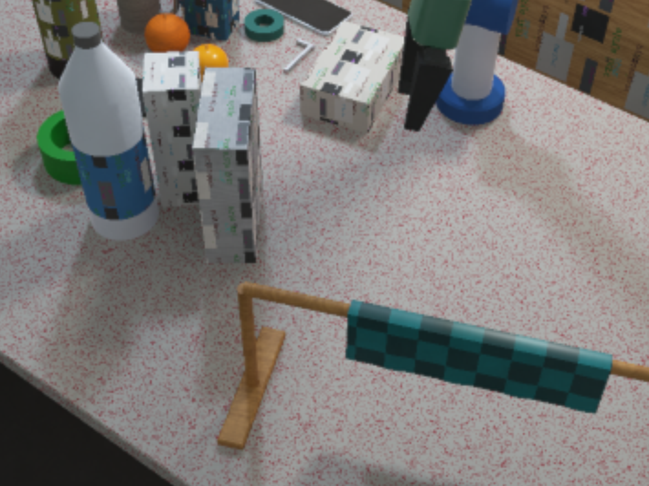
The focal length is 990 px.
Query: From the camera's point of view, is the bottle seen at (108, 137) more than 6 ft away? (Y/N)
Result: N
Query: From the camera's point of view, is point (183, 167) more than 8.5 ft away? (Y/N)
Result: N
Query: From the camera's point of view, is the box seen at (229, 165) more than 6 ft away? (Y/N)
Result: N
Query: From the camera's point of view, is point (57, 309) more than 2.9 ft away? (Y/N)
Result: Y
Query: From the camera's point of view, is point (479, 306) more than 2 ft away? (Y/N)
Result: Y
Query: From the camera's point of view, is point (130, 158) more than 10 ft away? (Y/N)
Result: N
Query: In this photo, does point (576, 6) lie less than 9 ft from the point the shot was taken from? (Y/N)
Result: Y
